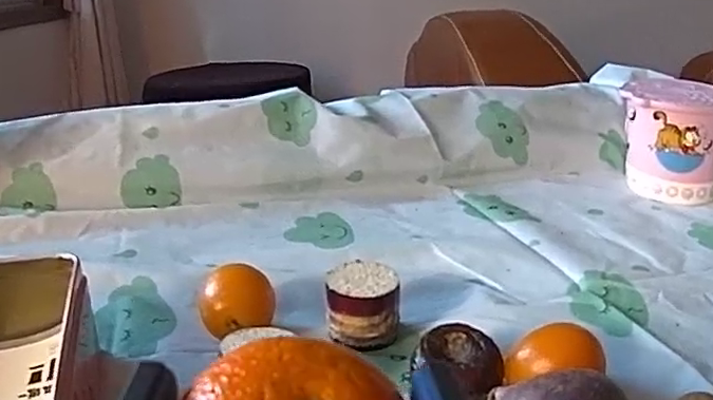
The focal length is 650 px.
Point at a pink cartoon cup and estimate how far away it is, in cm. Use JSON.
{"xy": [677, 124], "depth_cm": 42.0}
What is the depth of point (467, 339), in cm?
24.5
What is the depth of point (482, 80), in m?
1.371
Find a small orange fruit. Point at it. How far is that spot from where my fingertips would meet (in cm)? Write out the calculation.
Where the fingertips would meet: pixel (291, 383), depth ≈ 13.1 cm
Small orange fruit: pixel (237, 294), depth ≈ 28.3 cm
Forward = object depth - fingertip depth = 28.3 - 13.1 = 15.2 cm
Right of the fingertips ≈ -2.4 cm
Down from the fingertips ≈ 0.1 cm
Straight-line distance = √(forward² + right² + down²) = √(15.2² + (-2.4)² + 0.1²) = 15.4 cm
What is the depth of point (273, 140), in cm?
49.2
